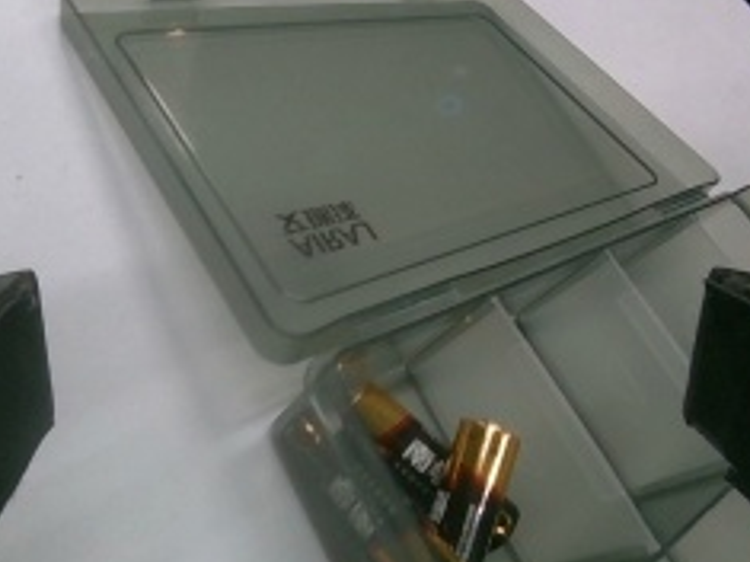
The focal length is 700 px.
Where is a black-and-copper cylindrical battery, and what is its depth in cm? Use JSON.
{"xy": [486, 448], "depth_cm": 14.9}
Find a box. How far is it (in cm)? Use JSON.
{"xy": [461, 228], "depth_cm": 23.2}
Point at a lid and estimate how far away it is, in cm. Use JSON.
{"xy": [387, 138], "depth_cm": 24.0}
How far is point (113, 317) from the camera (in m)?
0.167
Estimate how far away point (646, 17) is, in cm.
38.4
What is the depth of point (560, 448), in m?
0.155
